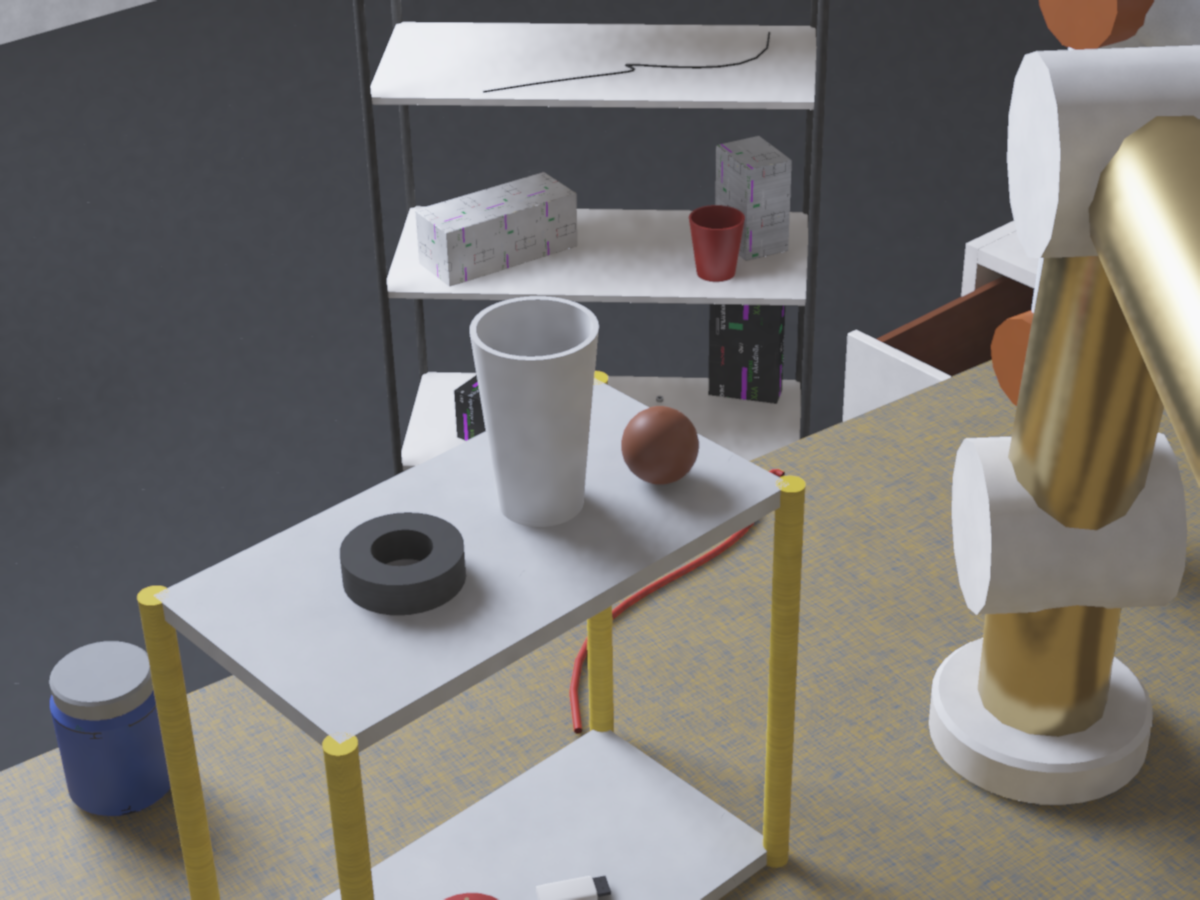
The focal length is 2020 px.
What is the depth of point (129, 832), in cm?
128.9
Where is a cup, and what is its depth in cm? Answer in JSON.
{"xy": [537, 403], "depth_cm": 102.6}
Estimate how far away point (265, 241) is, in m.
3.695
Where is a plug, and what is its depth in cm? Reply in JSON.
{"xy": [575, 889], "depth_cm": 121.4}
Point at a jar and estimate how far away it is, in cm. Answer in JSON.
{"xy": [108, 729], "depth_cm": 125.6}
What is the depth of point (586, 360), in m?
1.027
